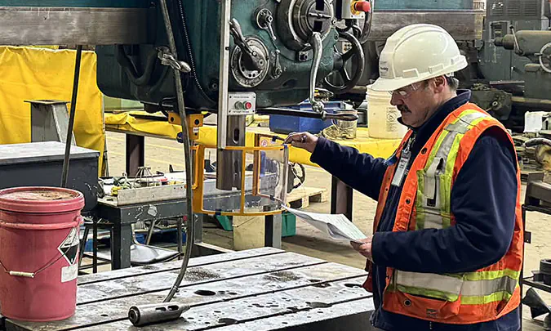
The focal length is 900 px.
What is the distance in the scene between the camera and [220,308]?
8.45 ft

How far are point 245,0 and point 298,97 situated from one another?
36cm

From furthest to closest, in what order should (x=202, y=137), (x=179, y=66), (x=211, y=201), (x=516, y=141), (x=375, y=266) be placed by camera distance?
(x=516, y=141) → (x=202, y=137) → (x=211, y=201) → (x=375, y=266) → (x=179, y=66)

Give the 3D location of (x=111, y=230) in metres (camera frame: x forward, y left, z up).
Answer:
(4.32, 0.79, -0.31)

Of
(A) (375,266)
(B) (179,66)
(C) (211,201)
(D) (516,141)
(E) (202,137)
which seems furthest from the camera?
(D) (516,141)

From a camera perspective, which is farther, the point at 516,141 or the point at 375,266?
the point at 516,141

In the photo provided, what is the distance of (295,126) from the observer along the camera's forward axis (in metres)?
5.71

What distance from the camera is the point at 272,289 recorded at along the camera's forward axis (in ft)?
9.19

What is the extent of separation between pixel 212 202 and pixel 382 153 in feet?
4.83

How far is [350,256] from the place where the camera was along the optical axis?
5715 millimetres

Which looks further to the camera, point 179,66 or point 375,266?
point 375,266

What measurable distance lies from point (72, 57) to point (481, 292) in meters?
4.91

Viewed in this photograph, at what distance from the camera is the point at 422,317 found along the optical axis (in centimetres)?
222

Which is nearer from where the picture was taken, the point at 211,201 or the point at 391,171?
the point at 391,171

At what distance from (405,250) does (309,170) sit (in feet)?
23.0

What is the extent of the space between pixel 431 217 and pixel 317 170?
7.03 metres

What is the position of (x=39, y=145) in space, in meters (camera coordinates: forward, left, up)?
(3.96, 1.04, 0.09)

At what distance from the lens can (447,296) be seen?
2184 millimetres

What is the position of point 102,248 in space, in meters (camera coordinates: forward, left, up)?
(5.46, 1.05, -0.50)

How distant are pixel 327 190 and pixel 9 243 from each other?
217 inches

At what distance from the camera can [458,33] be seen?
101 inches

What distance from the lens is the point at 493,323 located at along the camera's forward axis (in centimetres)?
223

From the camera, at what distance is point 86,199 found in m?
3.85
